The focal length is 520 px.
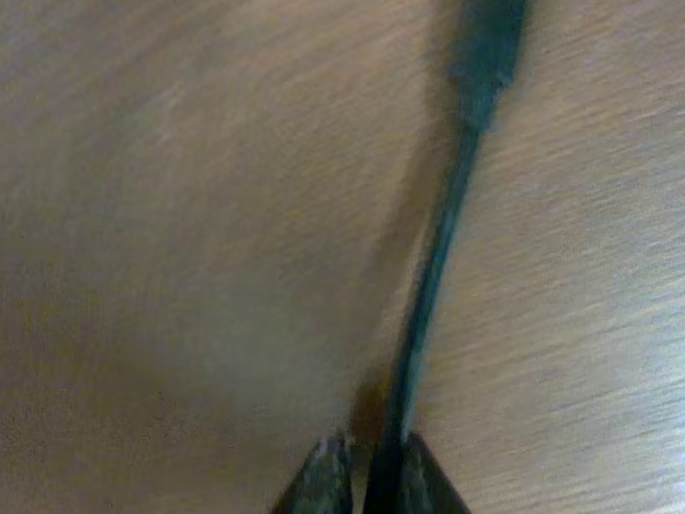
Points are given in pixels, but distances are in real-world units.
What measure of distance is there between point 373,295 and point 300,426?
0.105ft

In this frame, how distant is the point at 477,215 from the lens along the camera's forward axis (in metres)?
0.087

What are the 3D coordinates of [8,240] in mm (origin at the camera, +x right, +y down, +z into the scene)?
(-70, -3, 114)

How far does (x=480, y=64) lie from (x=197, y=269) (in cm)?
6.4

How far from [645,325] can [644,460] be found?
25 mm

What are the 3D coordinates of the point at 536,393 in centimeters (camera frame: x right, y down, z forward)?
(3.5, 2.4, 9.1)

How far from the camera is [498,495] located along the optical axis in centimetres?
9.7

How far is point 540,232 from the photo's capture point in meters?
0.086

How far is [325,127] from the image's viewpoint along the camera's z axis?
92 millimetres

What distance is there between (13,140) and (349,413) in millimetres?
87

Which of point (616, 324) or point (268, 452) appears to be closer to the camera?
point (616, 324)

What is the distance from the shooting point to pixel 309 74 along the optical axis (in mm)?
92

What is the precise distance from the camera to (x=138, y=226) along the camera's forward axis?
10.6 cm

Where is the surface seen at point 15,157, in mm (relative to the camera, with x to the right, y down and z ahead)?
(-66, -20, 110)

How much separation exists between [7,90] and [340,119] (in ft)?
0.226

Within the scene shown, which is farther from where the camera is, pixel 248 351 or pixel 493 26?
pixel 248 351

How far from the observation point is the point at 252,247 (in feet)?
0.329

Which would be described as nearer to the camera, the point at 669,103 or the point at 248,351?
the point at 669,103

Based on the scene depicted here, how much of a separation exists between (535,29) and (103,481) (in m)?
0.126

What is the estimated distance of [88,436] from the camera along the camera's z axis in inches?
4.61

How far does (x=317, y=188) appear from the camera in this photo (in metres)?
0.094
